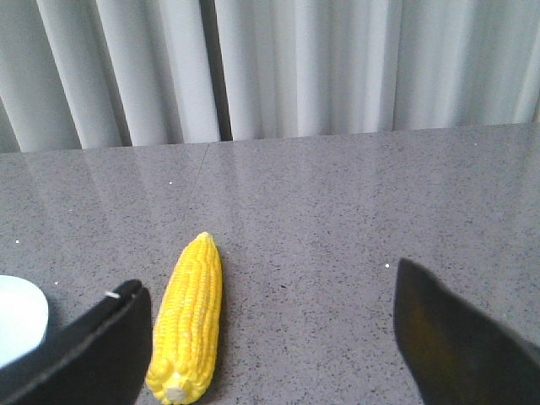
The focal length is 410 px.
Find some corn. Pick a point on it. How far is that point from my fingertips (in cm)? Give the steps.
Where the fingertips would meet: pixel (278, 306), depth ≈ 11.7 cm
Corn: pixel (180, 370), depth ≈ 28.1 cm
Forward = object depth - fingertip depth = 28.1 - 11.7 = 16.4 cm
Right of the fingertips ≈ -6.1 cm
Down from the fingertips ≈ 8.8 cm
Total distance = √(forward² + right² + down²) = √(16.4² + (-6.1)² + 8.8²) = 19.6 cm
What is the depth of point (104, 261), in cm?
44.8
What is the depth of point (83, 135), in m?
0.716
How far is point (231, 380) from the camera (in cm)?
31.7
